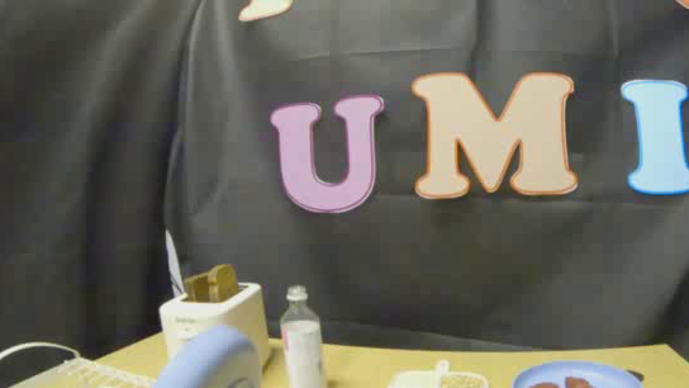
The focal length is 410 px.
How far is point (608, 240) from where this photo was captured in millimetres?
731

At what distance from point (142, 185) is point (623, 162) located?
3.895 ft

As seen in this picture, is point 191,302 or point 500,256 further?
point 500,256

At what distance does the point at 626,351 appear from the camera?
59.0 centimetres

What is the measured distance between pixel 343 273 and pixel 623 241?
647 mm

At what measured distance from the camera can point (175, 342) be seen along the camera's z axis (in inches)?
22.43

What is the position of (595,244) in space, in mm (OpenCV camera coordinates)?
(519, 111, 745)

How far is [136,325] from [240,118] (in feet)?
2.206

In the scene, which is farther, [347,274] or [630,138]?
[347,274]

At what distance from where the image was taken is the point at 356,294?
96.9cm

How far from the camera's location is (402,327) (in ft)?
3.046

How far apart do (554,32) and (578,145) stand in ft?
1.064

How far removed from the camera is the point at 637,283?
678mm

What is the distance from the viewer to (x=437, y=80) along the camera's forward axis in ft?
3.001

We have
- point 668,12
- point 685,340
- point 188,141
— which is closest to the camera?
point 685,340

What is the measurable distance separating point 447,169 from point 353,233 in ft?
0.909

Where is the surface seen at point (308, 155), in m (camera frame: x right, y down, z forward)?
(-0.093, -0.110, 1.030)

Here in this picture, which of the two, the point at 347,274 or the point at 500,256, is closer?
the point at 500,256

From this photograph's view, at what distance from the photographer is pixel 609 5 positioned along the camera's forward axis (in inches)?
30.12

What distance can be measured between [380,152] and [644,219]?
0.613m

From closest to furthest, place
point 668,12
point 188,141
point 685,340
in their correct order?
point 685,340
point 668,12
point 188,141

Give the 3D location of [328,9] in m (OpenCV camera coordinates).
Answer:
(-0.081, -0.576, 1.043)

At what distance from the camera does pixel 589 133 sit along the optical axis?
30.44 inches
